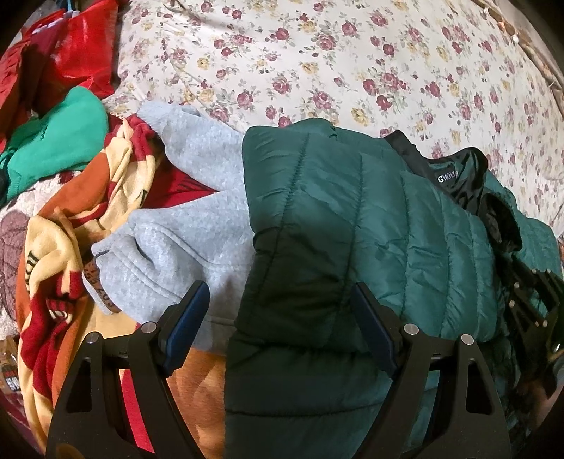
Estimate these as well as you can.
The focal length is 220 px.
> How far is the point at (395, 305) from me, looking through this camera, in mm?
Roughly 123 millimeters from the viewpoint.
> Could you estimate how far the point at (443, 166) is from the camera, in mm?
About 218 millimeters.
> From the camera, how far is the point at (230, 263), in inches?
The depth is 7.1 inches.
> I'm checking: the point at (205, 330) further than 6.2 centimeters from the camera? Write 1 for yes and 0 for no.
1
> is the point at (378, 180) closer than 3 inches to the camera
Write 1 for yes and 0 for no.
0
